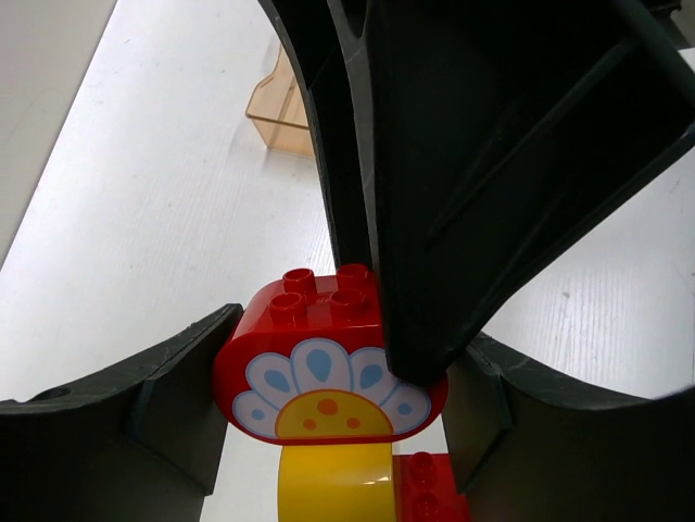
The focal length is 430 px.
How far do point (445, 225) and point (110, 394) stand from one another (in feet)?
0.227

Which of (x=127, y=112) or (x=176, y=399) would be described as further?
(x=127, y=112)

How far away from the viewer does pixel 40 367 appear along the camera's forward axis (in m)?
0.419

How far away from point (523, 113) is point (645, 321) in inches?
16.10

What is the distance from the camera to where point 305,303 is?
0.116 m

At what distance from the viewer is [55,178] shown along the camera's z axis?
472 millimetres

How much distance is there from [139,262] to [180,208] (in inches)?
2.79

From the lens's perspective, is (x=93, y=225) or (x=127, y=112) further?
(x=127, y=112)

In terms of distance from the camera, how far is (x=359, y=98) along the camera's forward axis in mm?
76

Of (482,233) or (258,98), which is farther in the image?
(258,98)

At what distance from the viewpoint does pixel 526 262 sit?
0.092 m

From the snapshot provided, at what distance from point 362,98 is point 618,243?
43.1 cm

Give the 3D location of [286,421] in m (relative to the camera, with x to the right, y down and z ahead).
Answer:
(-0.018, 0.042, 0.117)

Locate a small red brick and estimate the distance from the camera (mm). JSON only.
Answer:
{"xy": [429, 491], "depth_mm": 136}

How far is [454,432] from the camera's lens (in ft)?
0.377

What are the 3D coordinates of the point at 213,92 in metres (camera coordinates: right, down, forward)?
(-0.159, -0.201, 0.489)

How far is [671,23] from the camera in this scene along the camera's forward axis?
0.078m

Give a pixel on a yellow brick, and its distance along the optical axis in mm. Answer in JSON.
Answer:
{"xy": [332, 483], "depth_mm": 112}

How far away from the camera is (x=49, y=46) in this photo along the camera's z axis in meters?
0.456
